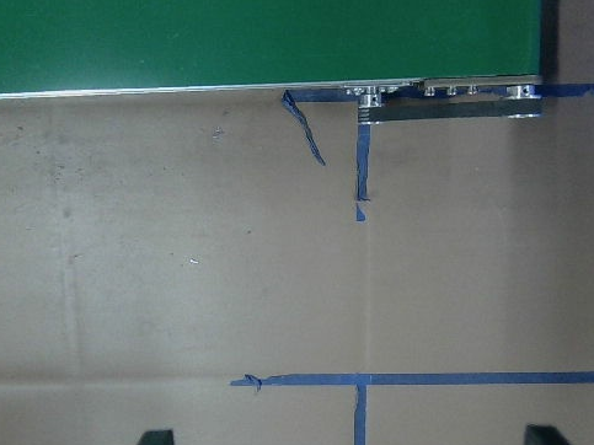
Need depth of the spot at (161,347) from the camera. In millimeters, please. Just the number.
492

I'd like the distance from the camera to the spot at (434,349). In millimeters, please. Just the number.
484

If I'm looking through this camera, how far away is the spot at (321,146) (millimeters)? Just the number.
463

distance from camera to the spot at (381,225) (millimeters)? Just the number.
471

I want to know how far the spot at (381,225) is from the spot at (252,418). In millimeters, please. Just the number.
203

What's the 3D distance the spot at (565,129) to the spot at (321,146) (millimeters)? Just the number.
195

